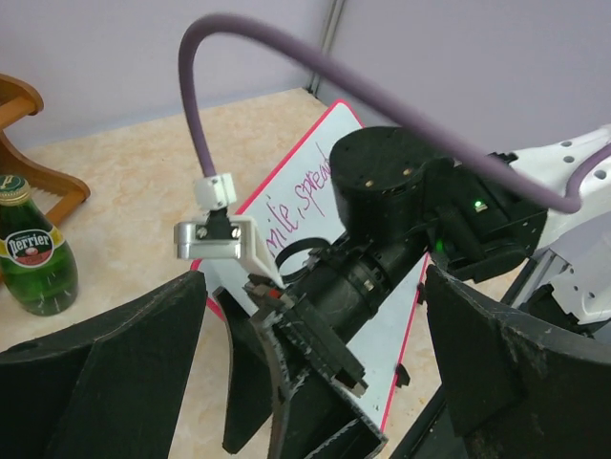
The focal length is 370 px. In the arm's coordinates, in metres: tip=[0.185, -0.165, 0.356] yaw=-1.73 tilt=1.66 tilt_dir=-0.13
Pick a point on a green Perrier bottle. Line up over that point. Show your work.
Green Perrier bottle: pixel (33, 253)
Going straight down, the gripper lands at: (278, 362)
Offset right in the image ≈ -0.235 m
Offset up in the image ≈ 0.149 m
Image right, in the arm's axes = (cos(yaw), sin(yaw)) = (cos(-1.73), sin(-1.73)) = (-0.159, -0.987)
Image up, in the arm's axes = (-sin(yaw), cos(yaw)) = (0.987, -0.159)
Move = offset right × image right + offset up × image up = -0.235 × (-0.159, -0.987) + 0.149 × (0.987, -0.159) = (0.184, 0.208) m
New position = tip + move = (0.185, -0.165) + (0.184, 0.208) = (0.369, 0.043) m
Length of the move = √(0.184² + 0.208²) = 0.278 m
Lined up before the move (within 0.02 m)? 0.278 ≥ 0.02, so no
